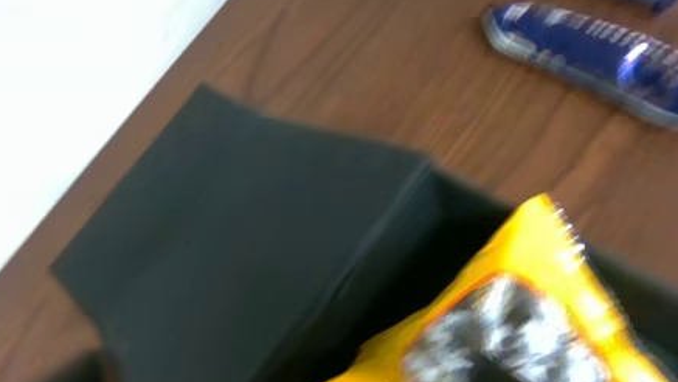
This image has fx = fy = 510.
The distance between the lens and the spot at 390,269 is 25 cm.
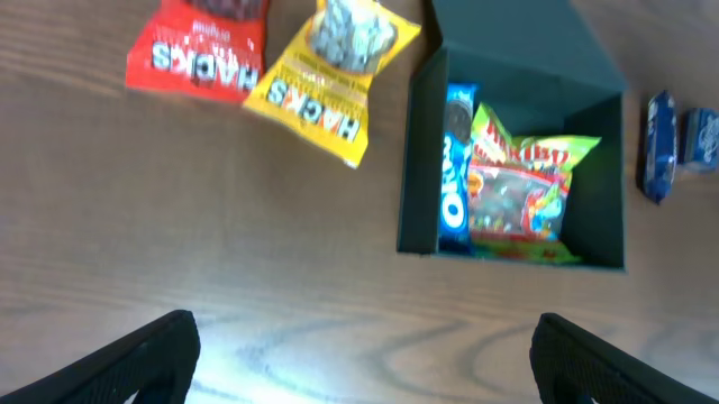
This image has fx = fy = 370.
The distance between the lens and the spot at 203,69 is 32 cm.
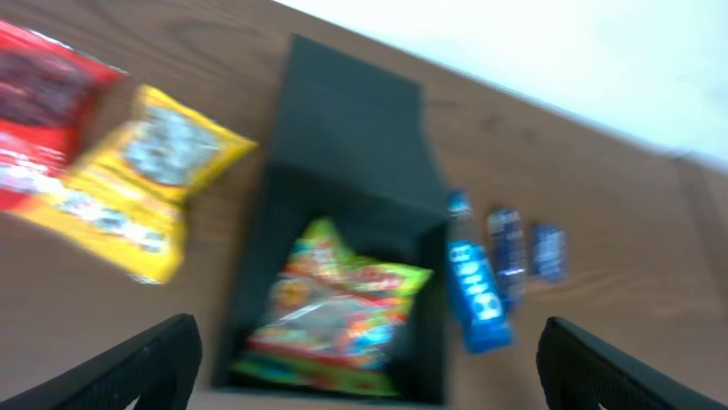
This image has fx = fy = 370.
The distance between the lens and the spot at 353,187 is 35 cm.
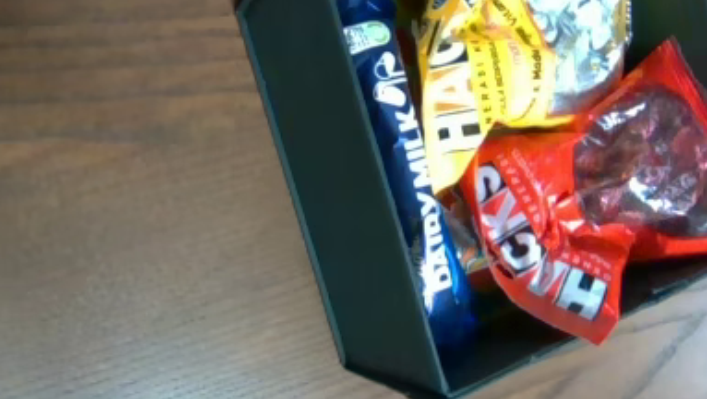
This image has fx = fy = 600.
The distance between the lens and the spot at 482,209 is 29 cm.
